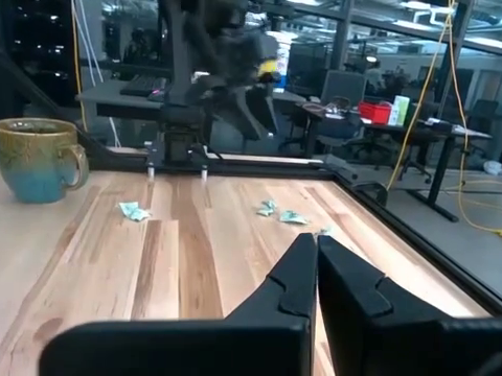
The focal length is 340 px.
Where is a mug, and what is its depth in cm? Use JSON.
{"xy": [43, 162], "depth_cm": 47.1}
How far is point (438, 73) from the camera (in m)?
4.005
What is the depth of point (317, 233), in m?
0.551
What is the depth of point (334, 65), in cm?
399.0
